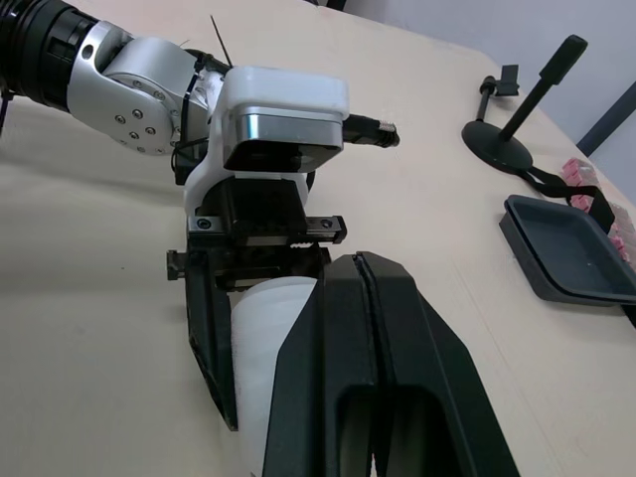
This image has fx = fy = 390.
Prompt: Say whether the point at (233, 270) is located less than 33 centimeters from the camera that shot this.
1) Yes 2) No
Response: 1) Yes

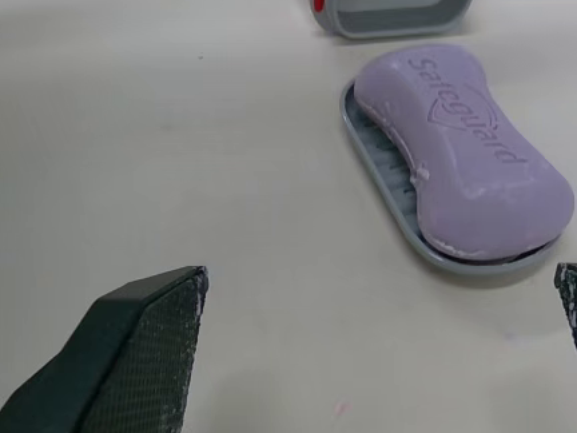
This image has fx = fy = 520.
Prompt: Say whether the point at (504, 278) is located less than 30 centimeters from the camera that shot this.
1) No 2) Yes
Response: 2) Yes

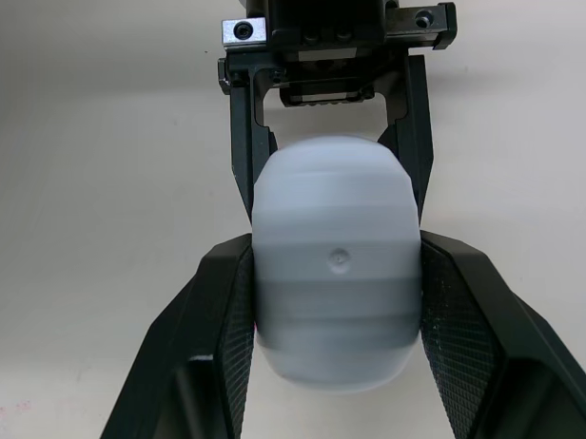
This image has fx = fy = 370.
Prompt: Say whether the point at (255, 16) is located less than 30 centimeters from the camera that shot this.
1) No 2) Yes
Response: 2) Yes

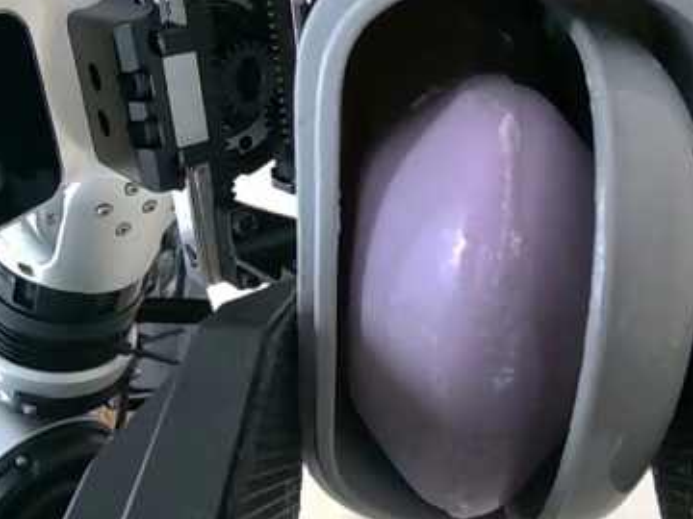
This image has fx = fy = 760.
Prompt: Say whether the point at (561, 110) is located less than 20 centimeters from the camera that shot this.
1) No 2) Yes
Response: 2) Yes

